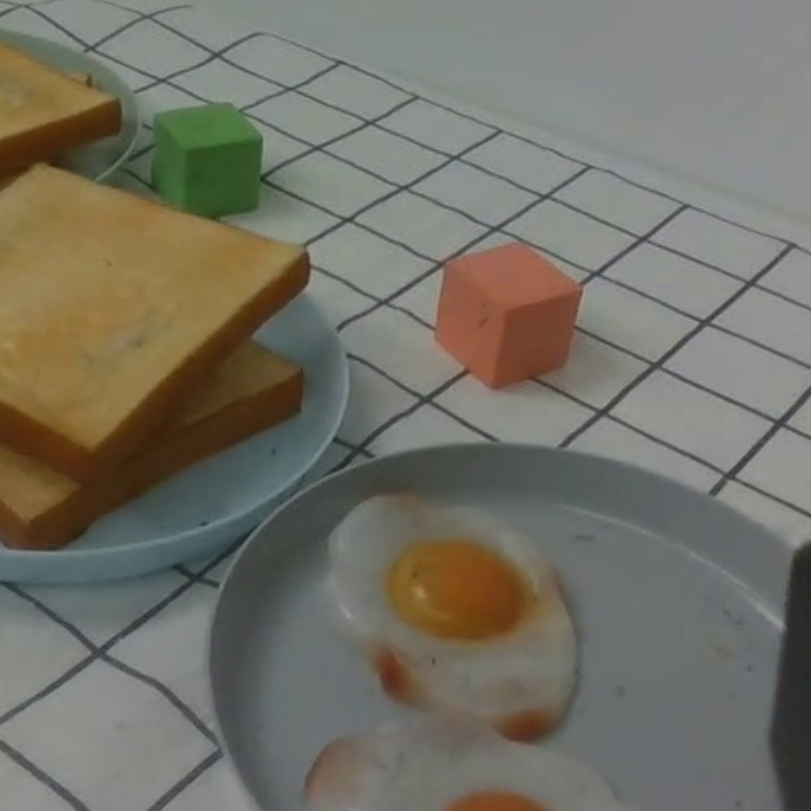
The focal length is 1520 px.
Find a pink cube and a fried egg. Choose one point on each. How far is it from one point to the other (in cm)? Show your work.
Pink cube: pixel (510, 296), depth ≈ 52.5 cm
Fried egg: pixel (443, 583), depth ≈ 43.7 cm
Offset across the image ≈ 8.8 cm
Depth offset = 52.5 - 43.7 = 8.8 cm
Total distance = √(offset across the image² + depth offset²) = √(8.8² + 8.8²) = 12.4 cm
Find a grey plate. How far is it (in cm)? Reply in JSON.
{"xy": [675, 571], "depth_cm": 46.1}
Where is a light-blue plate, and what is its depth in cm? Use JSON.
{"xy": [211, 503], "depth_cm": 47.4}
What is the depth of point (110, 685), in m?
0.411
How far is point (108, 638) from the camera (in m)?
0.427
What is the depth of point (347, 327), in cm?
56.3
